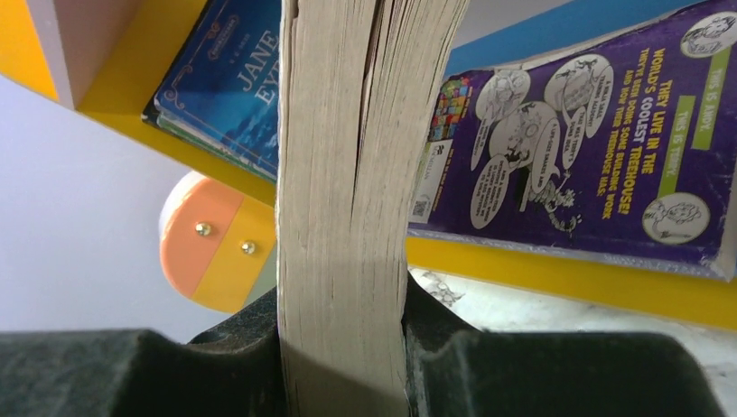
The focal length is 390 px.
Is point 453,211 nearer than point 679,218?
No

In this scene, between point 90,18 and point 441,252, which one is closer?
point 90,18

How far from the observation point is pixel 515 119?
253 millimetres

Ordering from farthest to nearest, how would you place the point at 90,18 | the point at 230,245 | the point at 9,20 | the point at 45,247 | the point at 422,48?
the point at 45,247
the point at 230,245
the point at 9,20
the point at 90,18
the point at 422,48

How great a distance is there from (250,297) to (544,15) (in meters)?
0.560

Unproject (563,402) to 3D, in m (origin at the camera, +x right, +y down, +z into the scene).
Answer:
(0.015, 0.015, 0.030)

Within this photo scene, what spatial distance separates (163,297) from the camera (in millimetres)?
759

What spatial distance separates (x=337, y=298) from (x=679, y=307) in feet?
1.000

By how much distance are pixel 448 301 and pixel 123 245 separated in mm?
607

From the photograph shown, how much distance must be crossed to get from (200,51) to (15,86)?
1.773 ft

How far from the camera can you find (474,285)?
42.9 cm

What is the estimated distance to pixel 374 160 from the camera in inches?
2.89

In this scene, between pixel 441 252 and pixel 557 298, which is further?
pixel 441 252

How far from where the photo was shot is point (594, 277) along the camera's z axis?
0.327 metres

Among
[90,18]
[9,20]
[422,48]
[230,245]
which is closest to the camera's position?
[422,48]

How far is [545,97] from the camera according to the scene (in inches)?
9.47

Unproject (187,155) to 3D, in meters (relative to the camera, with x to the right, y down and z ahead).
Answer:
(-0.194, -0.056, 0.417)

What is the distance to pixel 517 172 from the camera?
237mm

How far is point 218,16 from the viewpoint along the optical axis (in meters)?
0.304

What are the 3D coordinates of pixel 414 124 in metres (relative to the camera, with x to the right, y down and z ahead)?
(0.009, -0.016, 0.074)

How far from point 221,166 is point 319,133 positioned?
39.8 centimetres

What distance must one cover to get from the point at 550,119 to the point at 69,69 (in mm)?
306

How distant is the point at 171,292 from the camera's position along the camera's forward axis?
765mm
